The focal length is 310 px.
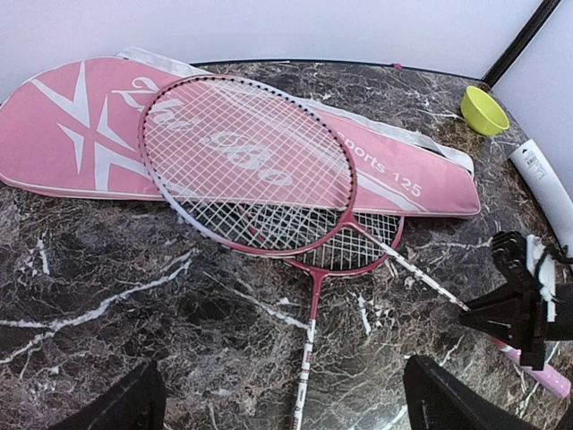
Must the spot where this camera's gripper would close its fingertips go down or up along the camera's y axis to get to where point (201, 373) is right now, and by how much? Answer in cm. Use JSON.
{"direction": "down", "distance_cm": 7.6}

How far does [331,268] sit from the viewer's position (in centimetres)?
29.3

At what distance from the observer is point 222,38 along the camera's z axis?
0.41m

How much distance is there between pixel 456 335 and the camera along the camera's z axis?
0.29 meters

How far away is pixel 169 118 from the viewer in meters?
0.32

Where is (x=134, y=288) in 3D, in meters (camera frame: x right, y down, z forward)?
(-0.128, 0.064, 0.247)

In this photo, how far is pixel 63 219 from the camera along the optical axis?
0.841 ft

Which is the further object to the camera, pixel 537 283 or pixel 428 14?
pixel 428 14

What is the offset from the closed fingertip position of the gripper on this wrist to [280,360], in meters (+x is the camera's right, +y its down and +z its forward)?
(-0.001, 0.071, 0.155)

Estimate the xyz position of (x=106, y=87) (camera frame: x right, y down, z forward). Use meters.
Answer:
(-0.222, -0.165, 0.328)

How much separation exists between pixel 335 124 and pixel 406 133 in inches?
4.95

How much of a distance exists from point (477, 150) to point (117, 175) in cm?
56.8

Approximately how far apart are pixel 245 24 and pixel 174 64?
0.467 ft

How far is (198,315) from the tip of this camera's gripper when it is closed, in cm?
17.7

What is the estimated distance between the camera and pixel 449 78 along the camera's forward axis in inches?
23.37

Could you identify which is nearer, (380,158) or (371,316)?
(371,316)

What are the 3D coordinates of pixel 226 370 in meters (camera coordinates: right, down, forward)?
(-0.044, 0.129, 0.234)

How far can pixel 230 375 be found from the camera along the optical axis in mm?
232

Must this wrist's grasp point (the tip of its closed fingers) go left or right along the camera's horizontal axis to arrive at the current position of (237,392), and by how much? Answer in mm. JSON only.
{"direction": "left", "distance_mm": 37}

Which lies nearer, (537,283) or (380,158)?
(537,283)

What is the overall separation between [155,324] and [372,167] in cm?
29.3

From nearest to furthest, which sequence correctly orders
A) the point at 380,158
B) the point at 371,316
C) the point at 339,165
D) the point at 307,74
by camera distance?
the point at 371,316
the point at 339,165
the point at 380,158
the point at 307,74

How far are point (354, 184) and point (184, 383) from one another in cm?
25.9

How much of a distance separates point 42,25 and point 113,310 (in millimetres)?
371

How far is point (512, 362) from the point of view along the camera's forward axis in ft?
0.95

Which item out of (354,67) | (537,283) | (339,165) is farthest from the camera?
(354,67)

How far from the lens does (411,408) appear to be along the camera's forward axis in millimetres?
83
